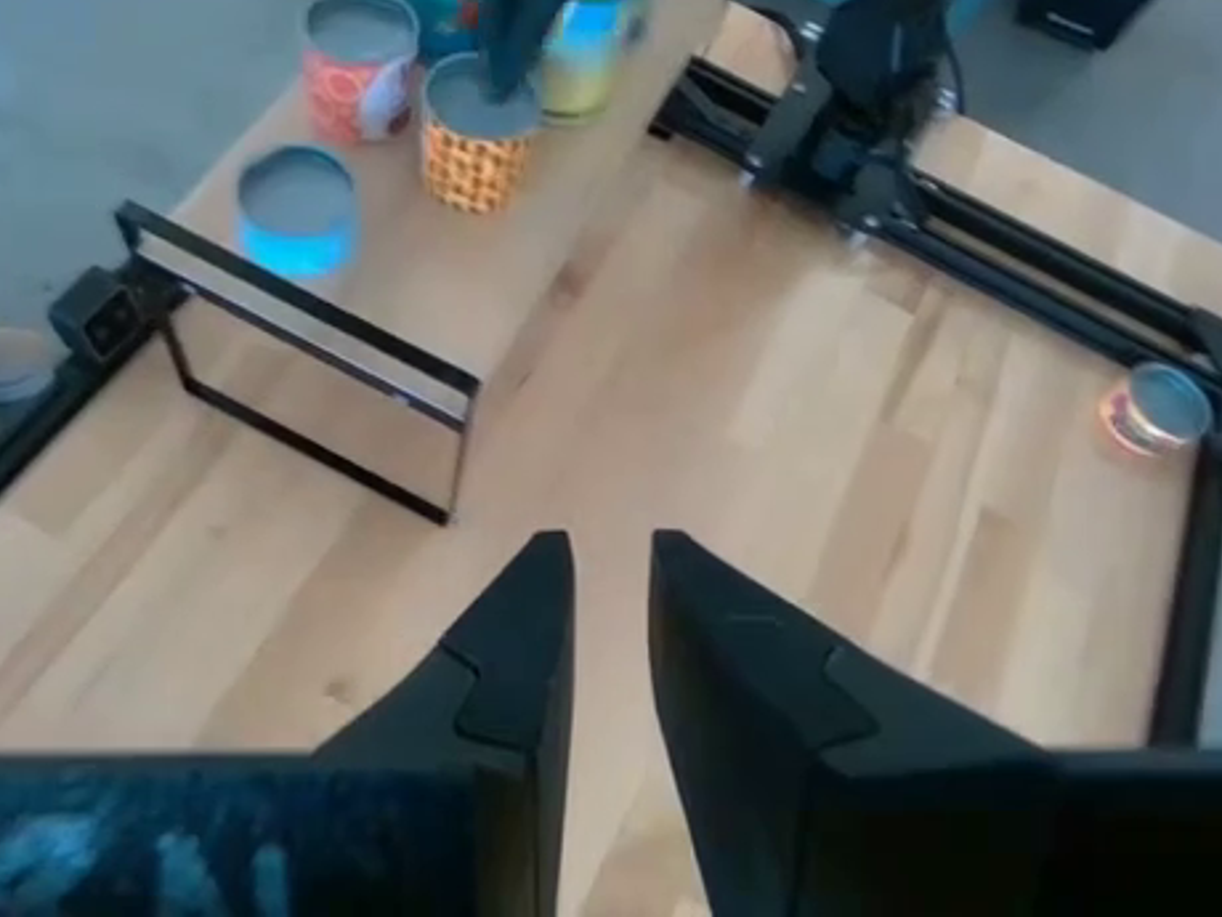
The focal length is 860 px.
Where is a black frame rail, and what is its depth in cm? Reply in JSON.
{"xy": [139, 224], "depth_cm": 42.1}
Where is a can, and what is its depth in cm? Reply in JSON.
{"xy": [357, 22], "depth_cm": 47.6}
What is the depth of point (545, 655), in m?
0.07
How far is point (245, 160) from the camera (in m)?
0.49
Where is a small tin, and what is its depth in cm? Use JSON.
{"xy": [298, 208], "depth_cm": 44.0}
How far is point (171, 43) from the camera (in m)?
1.70
